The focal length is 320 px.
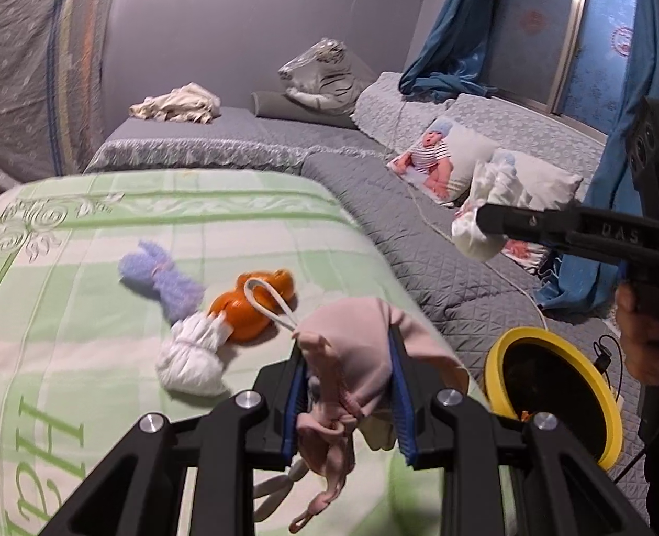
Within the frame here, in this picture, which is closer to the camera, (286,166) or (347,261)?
(347,261)

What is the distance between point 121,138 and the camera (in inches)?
43.39

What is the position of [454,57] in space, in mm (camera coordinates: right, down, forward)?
(749, -1283, 1552)

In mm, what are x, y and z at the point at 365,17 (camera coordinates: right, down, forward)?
(242, -1869, 1857)

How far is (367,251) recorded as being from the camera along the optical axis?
49.6 cm

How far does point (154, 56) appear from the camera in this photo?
153.8cm

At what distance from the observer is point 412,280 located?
75.5 centimetres

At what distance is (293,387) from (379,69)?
8.684 feet

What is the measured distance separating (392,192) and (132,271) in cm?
97.7

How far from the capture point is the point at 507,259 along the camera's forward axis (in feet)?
3.039

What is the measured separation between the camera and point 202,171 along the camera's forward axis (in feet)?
1.950

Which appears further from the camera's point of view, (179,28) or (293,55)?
(293,55)

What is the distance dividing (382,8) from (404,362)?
2687 millimetres

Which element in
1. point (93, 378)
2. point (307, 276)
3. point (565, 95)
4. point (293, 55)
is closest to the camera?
point (93, 378)

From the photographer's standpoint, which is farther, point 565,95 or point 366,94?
point 366,94

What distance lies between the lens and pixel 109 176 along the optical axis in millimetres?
497

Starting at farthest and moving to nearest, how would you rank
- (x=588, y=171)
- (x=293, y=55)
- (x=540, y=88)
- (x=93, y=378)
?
(x=293, y=55)
(x=540, y=88)
(x=588, y=171)
(x=93, y=378)

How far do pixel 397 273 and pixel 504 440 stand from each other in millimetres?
754

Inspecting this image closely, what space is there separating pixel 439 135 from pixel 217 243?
1189 millimetres

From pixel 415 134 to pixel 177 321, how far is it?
5.420 feet

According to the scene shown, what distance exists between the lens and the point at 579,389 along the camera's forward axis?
1.298ft

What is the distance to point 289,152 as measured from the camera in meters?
1.368

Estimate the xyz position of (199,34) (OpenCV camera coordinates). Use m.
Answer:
(-0.882, -1.508, 1.572)
